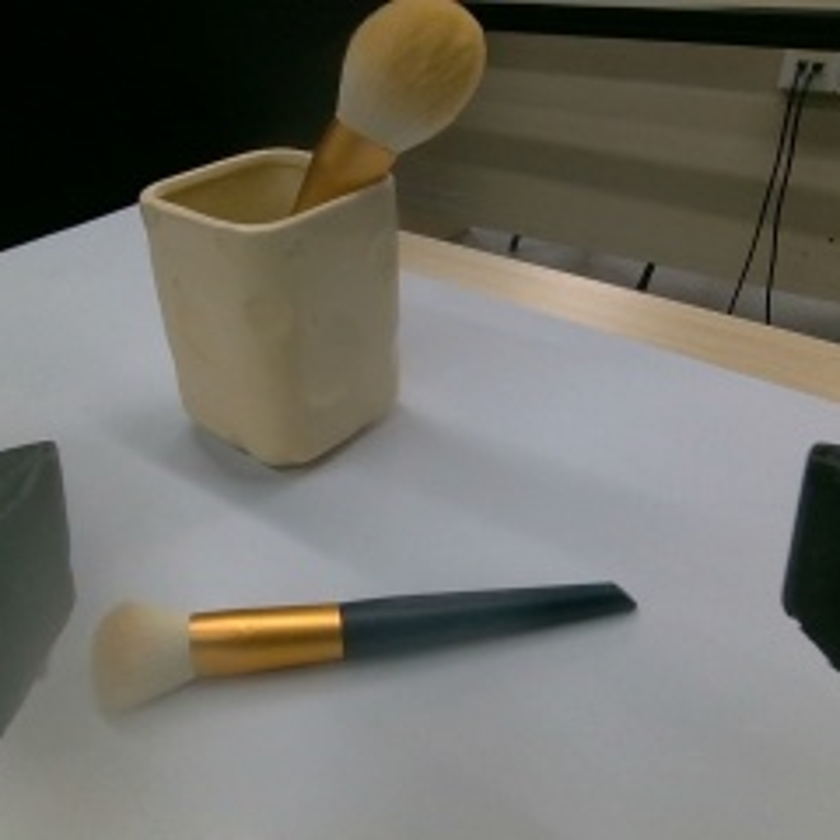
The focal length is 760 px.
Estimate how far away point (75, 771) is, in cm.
21.2
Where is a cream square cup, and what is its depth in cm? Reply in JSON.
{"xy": [274, 281], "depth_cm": 26.6}
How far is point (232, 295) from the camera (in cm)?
27.1
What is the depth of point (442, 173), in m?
1.67
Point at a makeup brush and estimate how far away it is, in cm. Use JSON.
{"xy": [414, 54], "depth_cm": 25.1}
